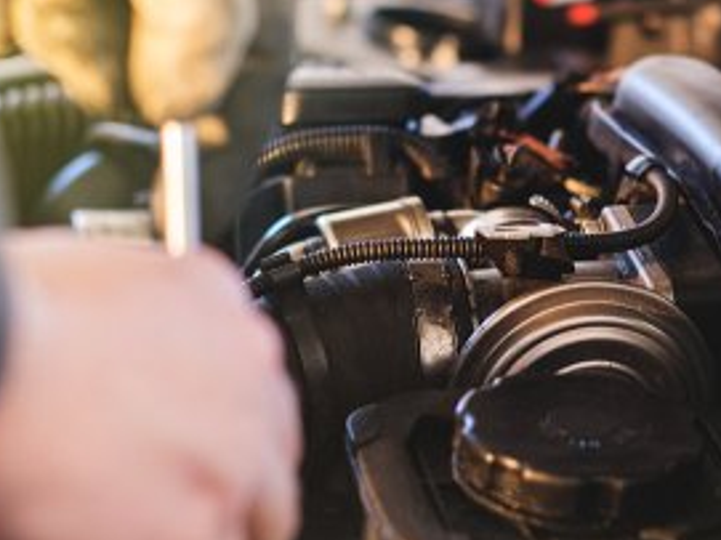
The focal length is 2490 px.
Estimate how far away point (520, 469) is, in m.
0.798
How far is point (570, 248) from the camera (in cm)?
92.8
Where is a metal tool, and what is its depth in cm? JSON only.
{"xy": [179, 187], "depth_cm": 93.7}
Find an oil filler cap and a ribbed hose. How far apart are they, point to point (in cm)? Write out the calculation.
Oil filler cap: pixel (576, 453), depth ≈ 80.6 cm
Ribbed hose: pixel (472, 246), depth ≈ 92.3 cm
Difference in the image plane ≈ 7.5 cm
Depth difference = 92.3 − 80.6 = 11.7 cm
Total distance = √(difference in the image plane² + depth difference²) = √(7.5² + 11.7²) = 13.9 cm
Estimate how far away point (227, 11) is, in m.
0.798
